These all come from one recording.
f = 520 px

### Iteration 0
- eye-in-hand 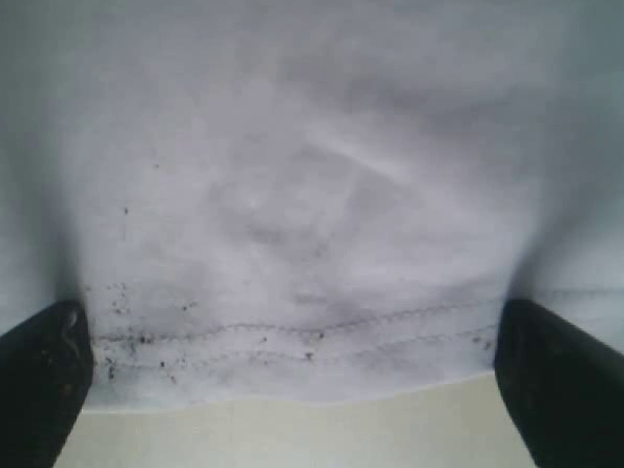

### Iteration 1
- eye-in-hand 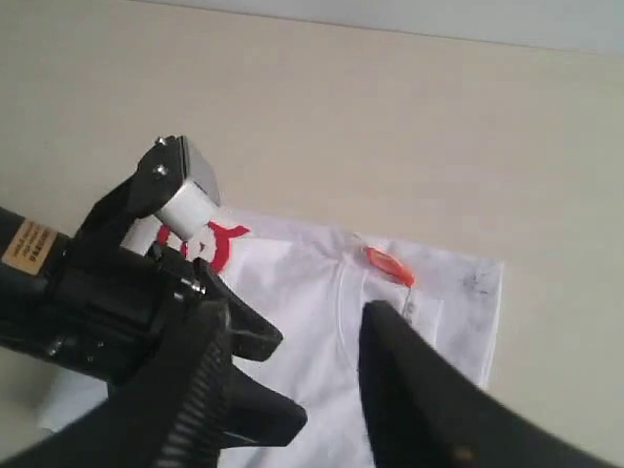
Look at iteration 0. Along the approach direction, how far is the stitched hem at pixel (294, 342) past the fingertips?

6mm.

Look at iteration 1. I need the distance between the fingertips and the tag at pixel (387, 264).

358mm.

